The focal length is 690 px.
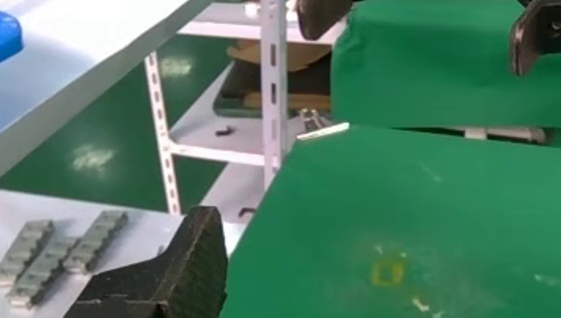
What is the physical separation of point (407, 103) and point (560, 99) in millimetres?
338

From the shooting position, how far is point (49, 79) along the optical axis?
1.546 feet

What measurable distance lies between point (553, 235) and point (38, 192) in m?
1.925

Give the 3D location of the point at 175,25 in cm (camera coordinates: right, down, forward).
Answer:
(-7.9, -10.4, 56.0)

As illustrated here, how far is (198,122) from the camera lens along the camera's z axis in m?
2.047

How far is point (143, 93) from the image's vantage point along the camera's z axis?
2.864 m

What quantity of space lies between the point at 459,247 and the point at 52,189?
1857mm

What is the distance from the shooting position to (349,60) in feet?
4.855

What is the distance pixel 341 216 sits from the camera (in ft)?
2.589

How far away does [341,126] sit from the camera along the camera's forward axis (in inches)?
38.43

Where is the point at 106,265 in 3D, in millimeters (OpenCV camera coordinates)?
(-215, 135, 907)

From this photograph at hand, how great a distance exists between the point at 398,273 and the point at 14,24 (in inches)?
18.02

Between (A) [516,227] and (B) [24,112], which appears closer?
(B) [24,112]

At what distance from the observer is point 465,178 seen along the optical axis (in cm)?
84.2

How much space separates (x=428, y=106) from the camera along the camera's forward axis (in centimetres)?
152.6

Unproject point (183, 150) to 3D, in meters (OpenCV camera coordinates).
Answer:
(-0.255, -0.022, 1.938)

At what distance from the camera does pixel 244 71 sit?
2198 mm

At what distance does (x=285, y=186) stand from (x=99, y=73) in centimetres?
41.5

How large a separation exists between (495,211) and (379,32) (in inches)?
28.94
